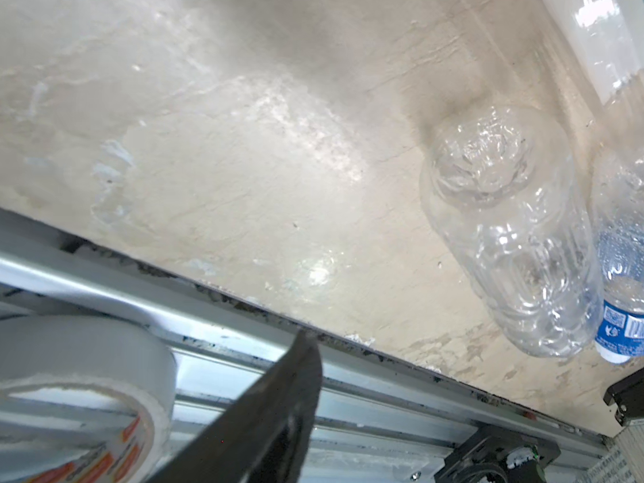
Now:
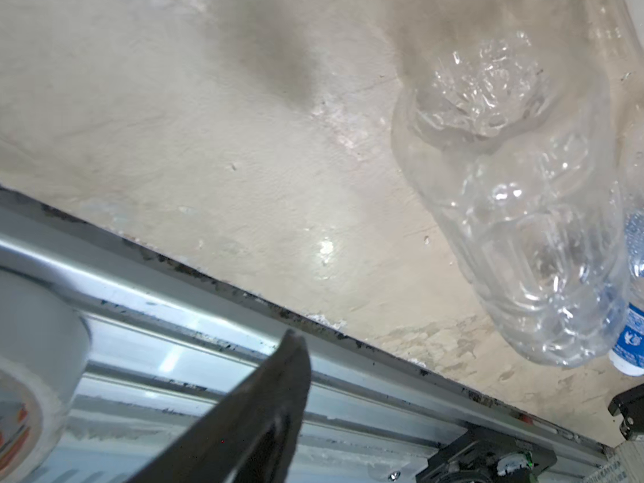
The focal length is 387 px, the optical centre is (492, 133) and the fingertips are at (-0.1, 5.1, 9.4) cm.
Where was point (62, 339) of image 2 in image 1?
[159, 370]
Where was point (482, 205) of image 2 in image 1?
[489, 245]
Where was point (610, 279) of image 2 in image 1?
[587, 284]
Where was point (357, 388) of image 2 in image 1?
[382, 396]
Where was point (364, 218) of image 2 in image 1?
[391, 252]
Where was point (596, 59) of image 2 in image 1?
[565, 115]
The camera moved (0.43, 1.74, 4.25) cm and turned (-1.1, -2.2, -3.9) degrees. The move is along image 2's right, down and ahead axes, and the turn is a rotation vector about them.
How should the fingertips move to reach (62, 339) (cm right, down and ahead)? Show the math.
Match in image 1: (159, 370)
Lens distortion: small
With the camera's turn undone = (159, 370) rotated by (1.1, 2.2, 3.9) degrees = (173, 331)
Shift in x = 173 - 62 = 111 px
Pixels from centre = 173 - 492 = -319 px
Depth = (focal length · move right - pixels from centre · move ahead) / shift = (387 · 0.43 - (-319) · 4.25) / 111 = (166.41 - (-1355.75)) / 111 = 1522.16 / 111 = 13.7 cm
Right of the camera ≈ -15.3 cm
Down from the camera ≈ 6.8 cm
From the fingertips = (right, down, depth) - fingertips = (-15.3, 6.8, 13.7) - (-0.1, 5.1, 9.4) = (-15.2, 1.7, 4.3) cm
Between the fingers? no
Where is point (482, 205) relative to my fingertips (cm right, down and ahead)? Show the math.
Match in image 1: (489, 245)
Lens distortion: small, but non-square pixels can throw off triangulation
Estimated depth ≈ 9.2 cm
Right of the camera = (x - centre x) · depth / focal length = (482 - 492) · 9.2 / 387 = -0.2 cm
Down from the camera = (y - centre y) · depth / focal length = (205 - 133) · 9.2 / 387 = 1.7 cm
From the fingertips = (right, down, depth) - fingertips = (-0.2, 1.7, 9.2) - (-0.1, 5.1, 9.4) = (-0.1, -3.4, -0.2) cm
Between the fingers? no
